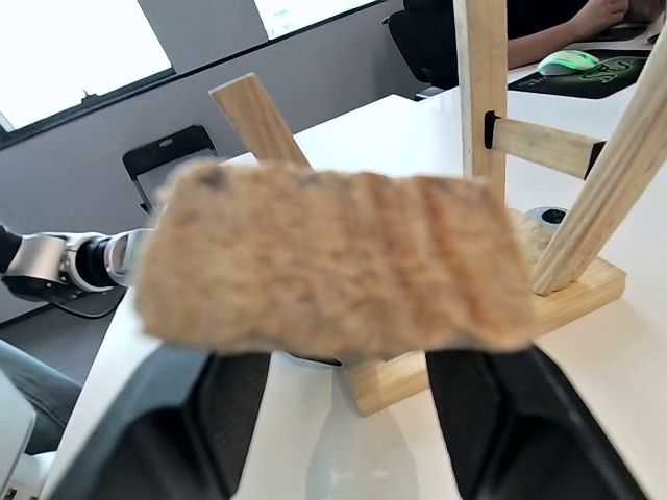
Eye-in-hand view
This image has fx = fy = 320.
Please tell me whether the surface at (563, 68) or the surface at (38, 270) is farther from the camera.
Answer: surface at (563, 68)
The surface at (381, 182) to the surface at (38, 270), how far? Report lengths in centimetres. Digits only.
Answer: 41.8
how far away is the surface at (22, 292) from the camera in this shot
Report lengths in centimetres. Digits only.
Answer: 33.1
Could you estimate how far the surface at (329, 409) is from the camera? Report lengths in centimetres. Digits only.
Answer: 26.1
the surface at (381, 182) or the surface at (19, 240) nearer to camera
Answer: surface at (381, 182)
